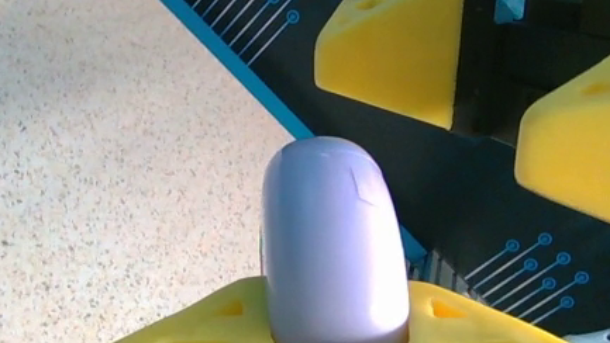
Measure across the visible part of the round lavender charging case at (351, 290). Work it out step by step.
Actual size ≈ 1.9 cm
Edge pixels: (268, 299), (408, 285)
Size in the image = √((408 − 268)² + (299 − 285)²) = 141 px
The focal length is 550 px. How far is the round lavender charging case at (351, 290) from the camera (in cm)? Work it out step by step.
Distance from the camera = focal length × actual size ÷ size in the image = 550 × 1.9 ÷ 141 = 7.4 cm
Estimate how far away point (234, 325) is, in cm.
7.4
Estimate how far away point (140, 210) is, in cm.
43.5
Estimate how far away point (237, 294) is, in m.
0.08
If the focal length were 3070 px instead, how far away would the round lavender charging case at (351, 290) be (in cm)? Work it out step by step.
Distance from the camera = focal length × actual size ÷ size in the image = 3070 × 1.9 ÷ 141 = 41.4 cm
